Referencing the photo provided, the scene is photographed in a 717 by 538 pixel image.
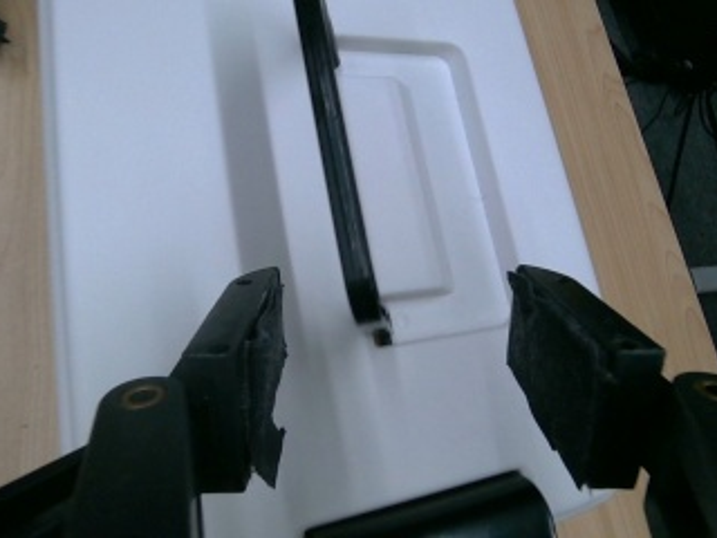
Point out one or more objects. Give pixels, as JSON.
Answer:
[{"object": "slim black carry handle", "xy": [339, 169]}]

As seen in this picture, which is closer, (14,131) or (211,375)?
(211,375)

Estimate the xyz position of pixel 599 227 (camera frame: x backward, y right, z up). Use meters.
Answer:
(-0.384, 0.190, 0.033)

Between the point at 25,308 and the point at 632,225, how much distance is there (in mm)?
425

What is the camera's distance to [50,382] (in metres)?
0.244

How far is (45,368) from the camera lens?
24.5 cm

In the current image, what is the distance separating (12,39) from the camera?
0.284m

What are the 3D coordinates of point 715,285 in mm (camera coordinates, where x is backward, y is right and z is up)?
(-1265, 931, -44)

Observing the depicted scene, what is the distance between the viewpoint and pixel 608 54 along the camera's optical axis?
1.448 ft

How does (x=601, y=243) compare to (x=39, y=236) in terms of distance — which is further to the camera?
(x=601, y=243)

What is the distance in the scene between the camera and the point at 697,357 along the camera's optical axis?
0.380 metres

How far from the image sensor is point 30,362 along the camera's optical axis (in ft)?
0.799

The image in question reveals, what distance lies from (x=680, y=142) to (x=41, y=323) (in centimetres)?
164.9

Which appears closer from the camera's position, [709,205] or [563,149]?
[563,149]

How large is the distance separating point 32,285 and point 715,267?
1.523 m

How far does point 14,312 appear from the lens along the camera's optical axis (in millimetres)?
247

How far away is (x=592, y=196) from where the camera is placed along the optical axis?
1.280ft
